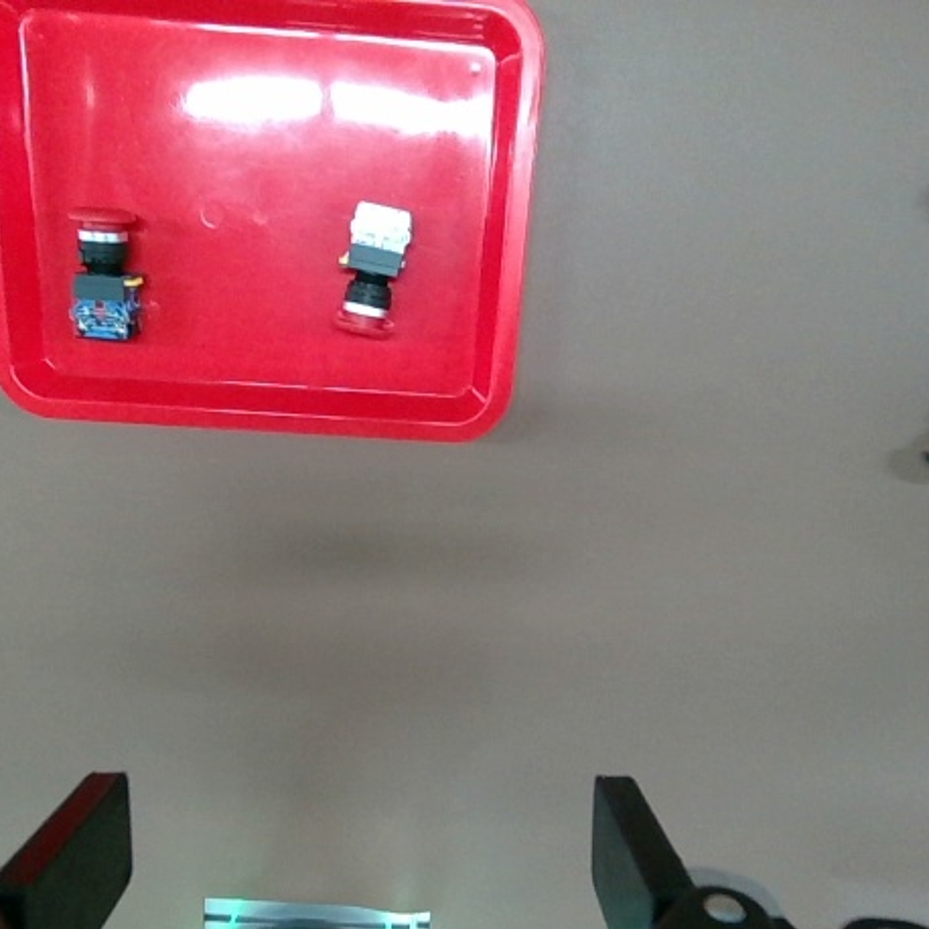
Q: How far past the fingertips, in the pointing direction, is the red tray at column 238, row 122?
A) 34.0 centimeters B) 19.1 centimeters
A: A
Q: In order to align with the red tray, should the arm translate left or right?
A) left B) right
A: A
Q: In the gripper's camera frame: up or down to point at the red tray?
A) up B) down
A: A
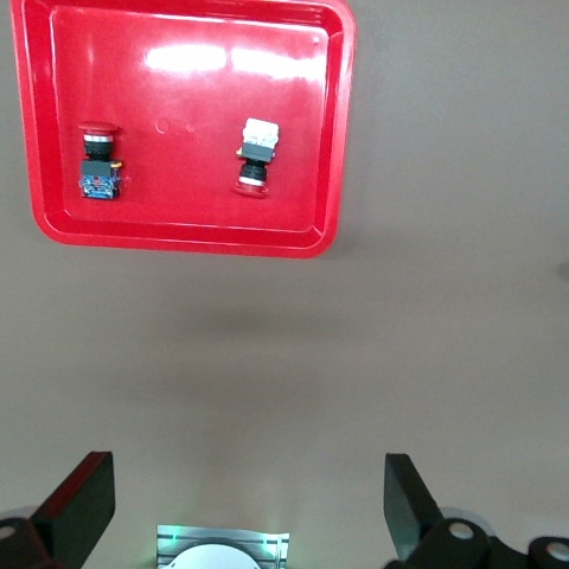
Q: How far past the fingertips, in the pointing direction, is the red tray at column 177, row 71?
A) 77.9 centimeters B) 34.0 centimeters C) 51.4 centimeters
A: B
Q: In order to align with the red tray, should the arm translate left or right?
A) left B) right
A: A
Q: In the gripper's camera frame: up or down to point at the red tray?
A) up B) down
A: A
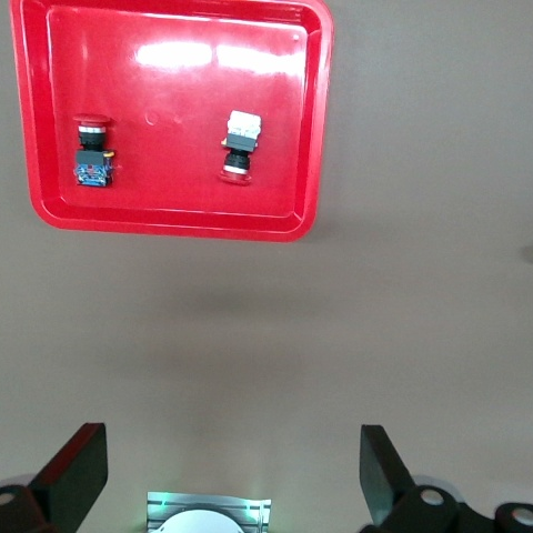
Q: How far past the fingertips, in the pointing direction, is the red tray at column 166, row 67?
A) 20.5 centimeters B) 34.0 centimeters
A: B
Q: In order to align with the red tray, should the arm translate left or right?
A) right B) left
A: B
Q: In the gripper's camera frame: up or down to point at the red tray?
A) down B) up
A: B
